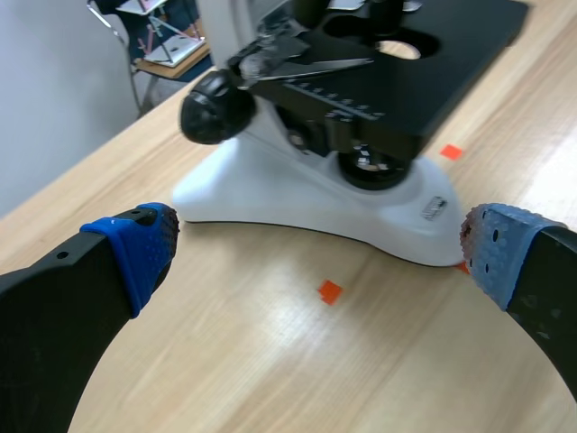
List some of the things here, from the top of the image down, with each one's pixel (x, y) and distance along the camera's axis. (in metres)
white and black microscope: [321, 115]; 0.198 m
orange tape square: [452, 152]; 0.392 m
orange tape square: [330, 292]; 0.323 m

